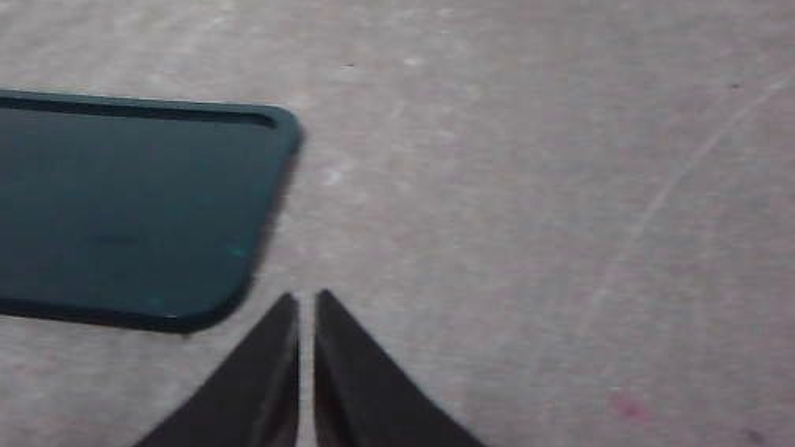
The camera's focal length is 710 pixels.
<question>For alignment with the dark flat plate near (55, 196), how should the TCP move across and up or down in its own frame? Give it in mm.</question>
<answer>Left: 120 millimeters; down: 76 millimeters</answer>
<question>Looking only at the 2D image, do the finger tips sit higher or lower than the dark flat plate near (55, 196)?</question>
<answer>Lower</answer>
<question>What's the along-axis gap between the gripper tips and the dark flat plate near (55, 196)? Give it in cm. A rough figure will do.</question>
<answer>21 centimeters</answer>
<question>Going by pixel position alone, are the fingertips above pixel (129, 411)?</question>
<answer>Yes</answer>
